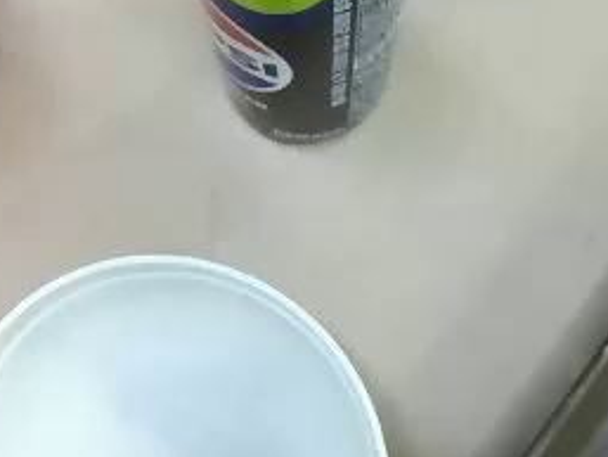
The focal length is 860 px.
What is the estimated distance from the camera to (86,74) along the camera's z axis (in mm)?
271

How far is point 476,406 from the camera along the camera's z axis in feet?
0.804

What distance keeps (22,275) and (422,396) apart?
0.421ft

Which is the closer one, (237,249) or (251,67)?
(251,67)

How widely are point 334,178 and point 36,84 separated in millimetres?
103

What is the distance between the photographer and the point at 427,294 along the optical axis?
0.826 ft

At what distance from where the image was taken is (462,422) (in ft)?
0.801

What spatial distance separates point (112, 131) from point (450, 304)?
11.8 cm

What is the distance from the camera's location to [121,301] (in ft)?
0.760

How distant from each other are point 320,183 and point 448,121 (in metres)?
0.044

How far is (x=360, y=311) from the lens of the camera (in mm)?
252

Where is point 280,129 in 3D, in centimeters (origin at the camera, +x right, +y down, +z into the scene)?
(-0.7, -2.9, 24.9)

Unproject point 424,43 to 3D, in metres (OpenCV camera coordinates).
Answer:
(0.037, -0.059, 0.267)

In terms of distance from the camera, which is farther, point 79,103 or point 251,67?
point 79,103

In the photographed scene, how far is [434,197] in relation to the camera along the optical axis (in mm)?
257

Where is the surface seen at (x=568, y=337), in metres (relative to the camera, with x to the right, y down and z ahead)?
(0.079, 0.033, 0.247)

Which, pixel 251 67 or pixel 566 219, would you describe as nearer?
pixel 251 67

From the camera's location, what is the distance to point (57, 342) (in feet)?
0.774

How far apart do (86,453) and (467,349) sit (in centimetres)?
11.9

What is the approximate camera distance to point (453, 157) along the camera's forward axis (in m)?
0.259

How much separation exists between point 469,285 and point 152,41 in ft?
0.416
